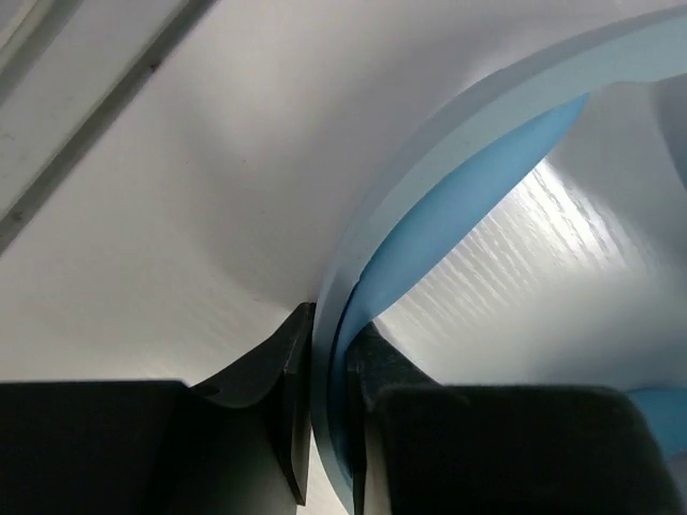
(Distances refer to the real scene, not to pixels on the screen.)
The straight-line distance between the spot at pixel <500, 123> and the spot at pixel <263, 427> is 7 cm.
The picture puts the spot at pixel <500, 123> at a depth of 8 cm.
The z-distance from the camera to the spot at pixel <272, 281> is 15 cm.
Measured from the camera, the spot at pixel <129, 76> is 12 cm away.
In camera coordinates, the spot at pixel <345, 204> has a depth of 14 cm.
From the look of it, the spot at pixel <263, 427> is 6 cm from the camera.
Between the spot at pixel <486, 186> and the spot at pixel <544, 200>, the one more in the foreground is the spot at pixel <486, 186>.
